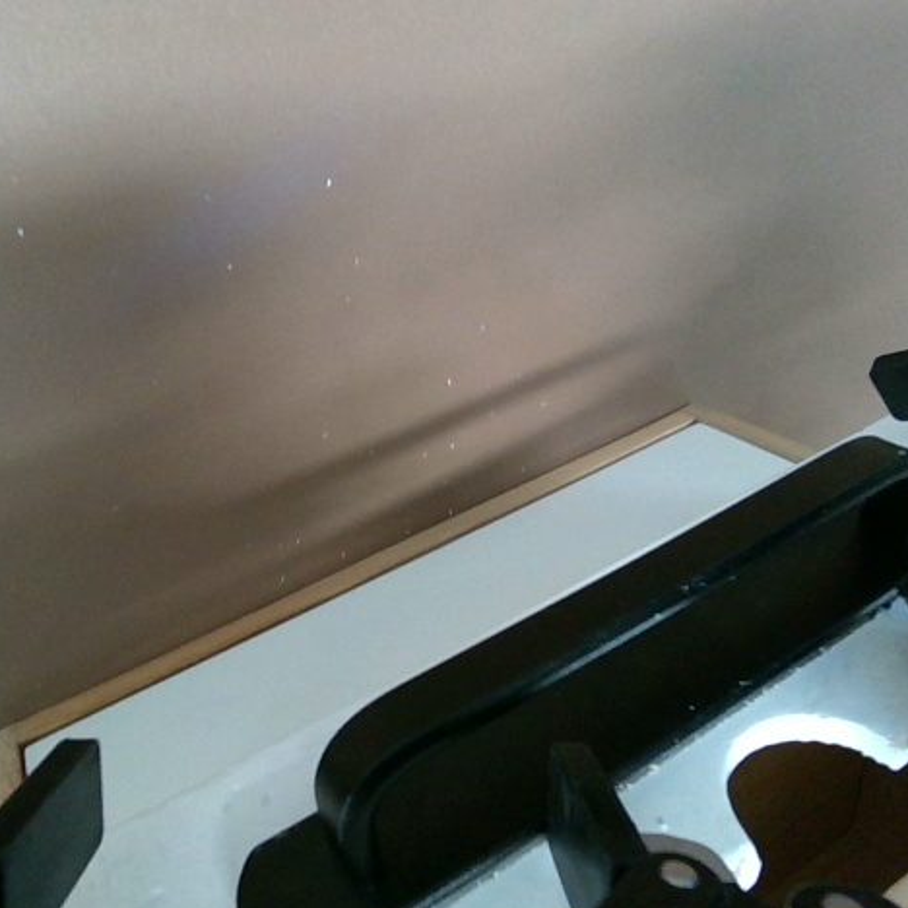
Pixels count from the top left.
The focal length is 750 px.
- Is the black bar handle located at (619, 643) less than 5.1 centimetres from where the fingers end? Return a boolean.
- False
